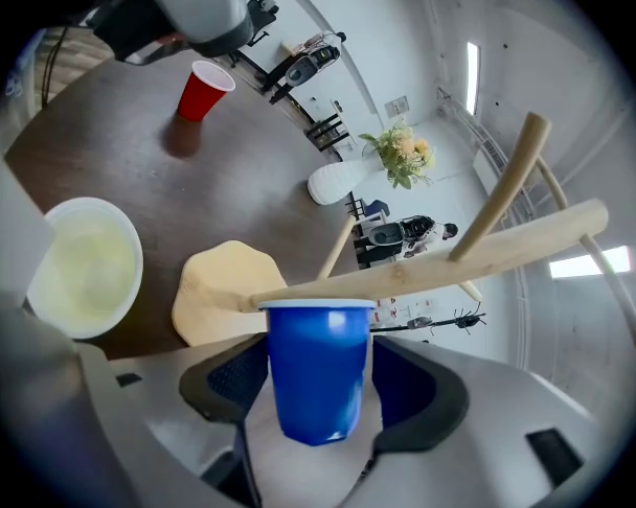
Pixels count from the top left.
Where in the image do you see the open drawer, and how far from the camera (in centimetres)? no open drawer visible
